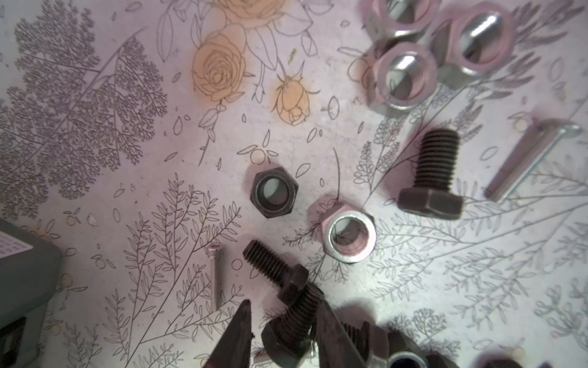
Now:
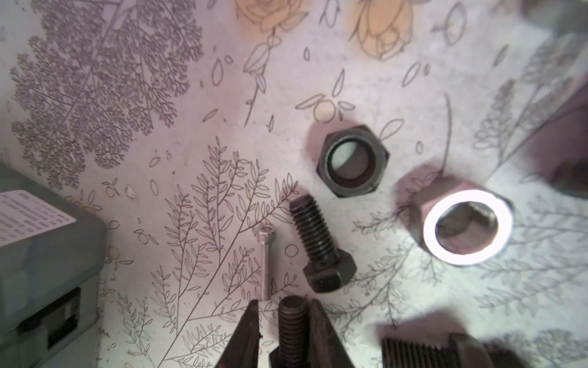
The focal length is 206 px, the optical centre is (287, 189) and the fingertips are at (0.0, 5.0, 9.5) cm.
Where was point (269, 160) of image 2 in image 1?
[217, 191]
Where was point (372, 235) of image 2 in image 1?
[297, 247]
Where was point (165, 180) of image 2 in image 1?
[127, 208]
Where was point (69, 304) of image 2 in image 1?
[10, 335]
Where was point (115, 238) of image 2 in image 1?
[70, 265]
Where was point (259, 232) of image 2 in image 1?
[208, 249]
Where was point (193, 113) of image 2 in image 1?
[156, 154]
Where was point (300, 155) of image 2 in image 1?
[242, 187]
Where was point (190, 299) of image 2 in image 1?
[144, 320]
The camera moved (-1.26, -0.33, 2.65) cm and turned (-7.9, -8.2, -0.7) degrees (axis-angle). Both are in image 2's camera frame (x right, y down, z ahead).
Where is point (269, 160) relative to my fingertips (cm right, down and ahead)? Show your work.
In image 1: (217, 191)
Lens distortion: small
Corrected for the turn = (217, 191) rotated by (7.9, 8.2, 0.7) degrees = (248, 162)
Parallax in x = 248 − 269 = -21 px
Pixels from centre = 248 − 287 = -39 px
Depth = (focal length × move right − pixels from centre × move ahead) ÷ parallax = (206 × (-1.26) − (-39) × 2.65) ÷ (-21) = (-259.56 − (-103.35)) ÷ (-21) = -156.21 ÷ (-21) = 7.4 cm
Right of the camera = (x − centre x) × depth ÷ focal length = (269 − 287) × 7.4 ÷ 206 = -0.6 cm
Down from the camera = (y − centre y) × depth ÷ focal length = (160 − 189) × 7.4 ÷ 206 = -1.0 cm
Offset = (right, down, depth) − fingertips = (-0.6, -1.0, 7.4) − (0.0, 5.0, 9.5) = (-0.6, -6.0, -2.1) cm
Would closing now pinch that exact spot? no
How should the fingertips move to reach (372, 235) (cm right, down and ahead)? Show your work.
In image 1: (297, 247)
Lens distortion: small
Corrected for the turn = (297, 247) rotated by (7.9, 8.2, 0.7) degrees = (326, 218)
Parallax in x = 326 − 372 = -46 px
Pixels from centre = 326 − 287 = 39 px
Depth = (focal length × move right − pixels from centre × move ahead) ÷ parallax = (206 × (-1.26) − 39 × 2.65) ÷ (-46) = (-259.56 − 103.35) ÷ (-46) = -362.91 ÷ (-46) = 7.9 cm
Right of the camera = (x − centre x) × depth ÷ focal length = (372 − 287) × 7.9 ÷ 206 = 3.3 cm
Down from the camera = (y − centre y) × depth ÷ focal length = (235 − 189) × 7.9 ÷ 206 = 1.8 cm
Offset = (right, down, depth) − fingertips = (3.3, 1.8, 7.9) − (0.0, 5.0, 9.5) = (3.3, -3.2, -1.6) cm
Would closing now pinch that exact spot? no
